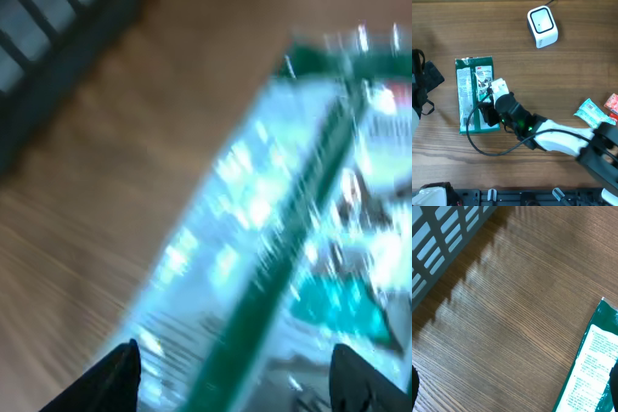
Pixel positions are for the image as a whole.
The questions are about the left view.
> What's the lateral misalignment of the packet near (336, 219) relative to the jaws (m)? Use signs: + is left.
-0.047
> What is the projected distance from the fingertips to the packet near (336, 219) along the approach direction (m)?
0.097
